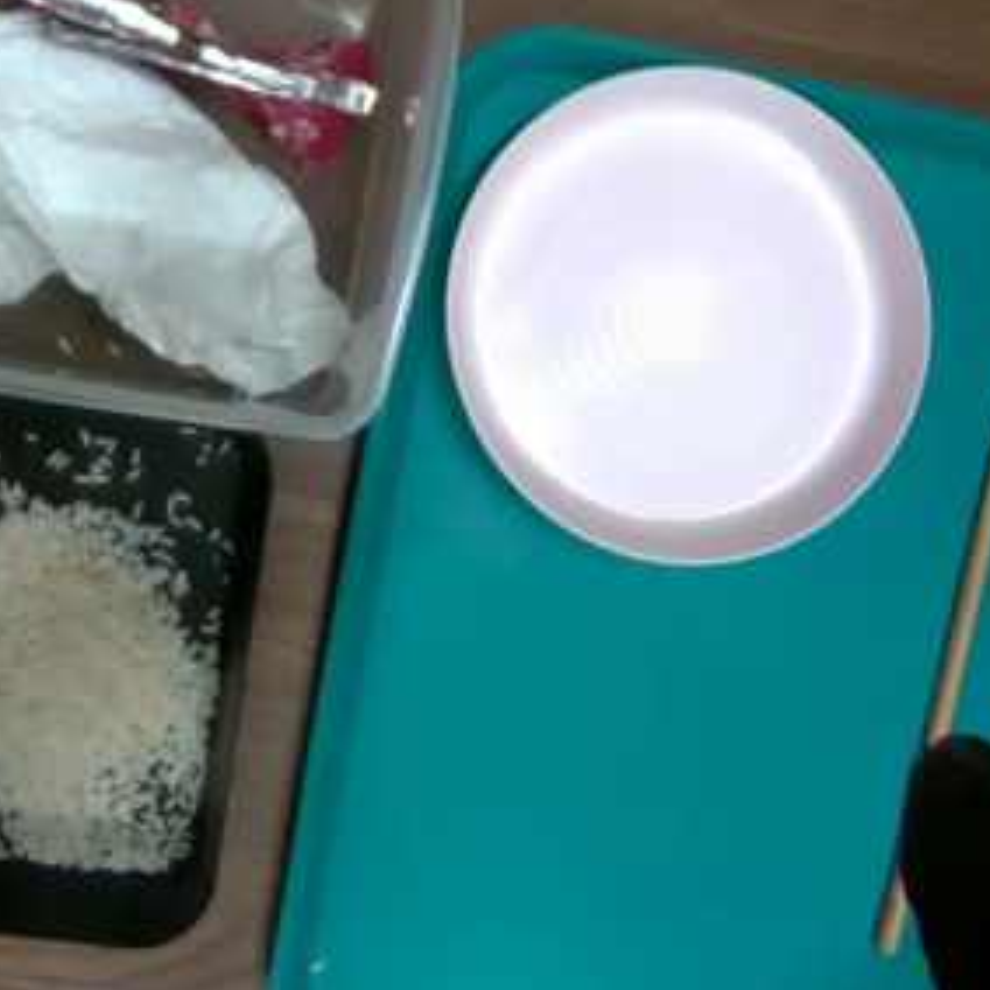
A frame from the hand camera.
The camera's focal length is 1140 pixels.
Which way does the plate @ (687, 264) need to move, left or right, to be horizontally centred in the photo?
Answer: left
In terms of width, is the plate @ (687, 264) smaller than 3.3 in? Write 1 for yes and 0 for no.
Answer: 0
